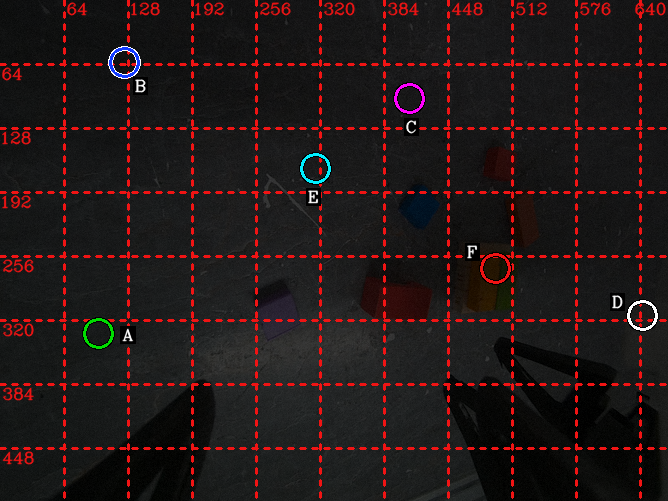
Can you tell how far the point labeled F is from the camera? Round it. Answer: 12 inches.
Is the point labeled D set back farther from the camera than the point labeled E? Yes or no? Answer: No.
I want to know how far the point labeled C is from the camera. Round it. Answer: 10 inches.
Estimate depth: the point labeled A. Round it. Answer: 8 inches.
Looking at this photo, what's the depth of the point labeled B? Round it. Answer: 7 inches.
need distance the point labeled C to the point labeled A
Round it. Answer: 12 inches.
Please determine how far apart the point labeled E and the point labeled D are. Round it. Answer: 9 inches.
